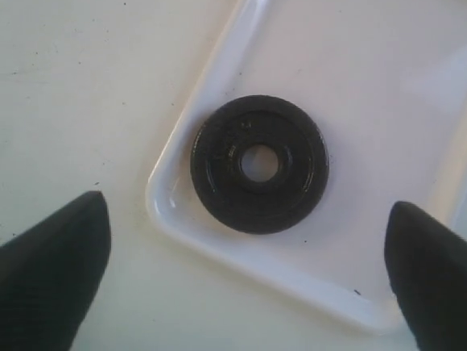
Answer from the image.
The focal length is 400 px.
Query: Edge to edge, how wide is the black plate seen at (x=259, y=165)? Round it.
Result: Approximately 9 cm.
Query: Checking: how far is the white tray seen at (x=386, y=101) from my camera right now? Round it.
Result: Maybe 29 cm.
Query: What is the true 3D distance from the black plate seen at (x=259, y=165) to the white tray seen at (x=386, y=101)? Round it.
Result: Roughly 10 cm in a straight line.
